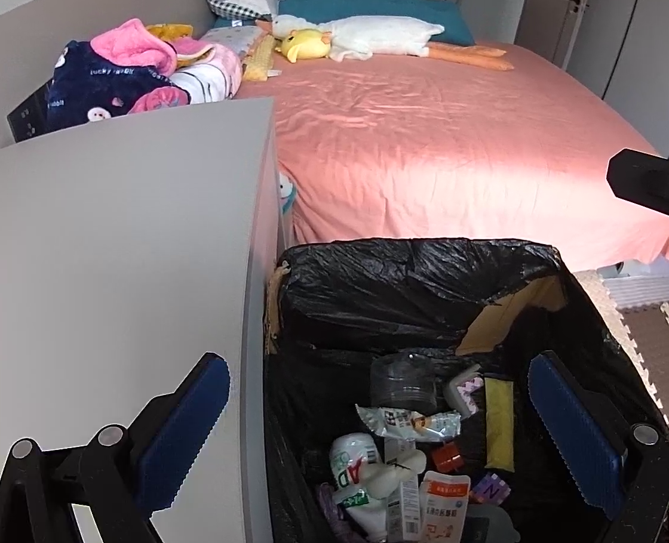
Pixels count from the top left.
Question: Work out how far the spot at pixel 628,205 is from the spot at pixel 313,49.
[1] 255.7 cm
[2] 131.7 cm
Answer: 2

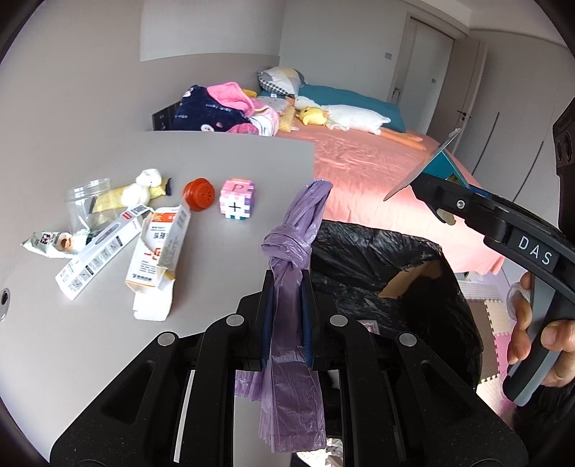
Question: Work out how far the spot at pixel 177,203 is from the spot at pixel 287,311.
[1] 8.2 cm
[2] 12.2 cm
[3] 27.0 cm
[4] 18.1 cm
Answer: 3

